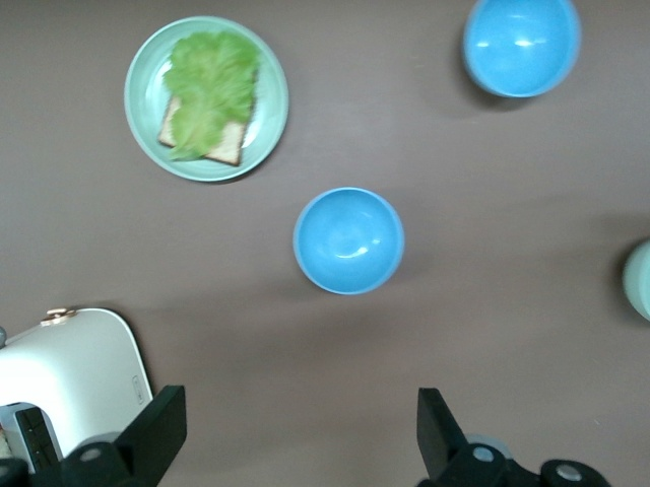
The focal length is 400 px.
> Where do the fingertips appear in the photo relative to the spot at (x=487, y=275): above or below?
In the photo, the fingertips are below the spot at (x=487, y=275).
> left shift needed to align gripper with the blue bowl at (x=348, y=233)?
no
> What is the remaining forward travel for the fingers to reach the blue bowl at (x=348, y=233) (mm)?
Around 372 millimetres forward.
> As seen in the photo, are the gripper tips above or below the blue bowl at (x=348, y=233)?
In the photo, the gripper tips are below the blue bowl at (x=348, y=233).
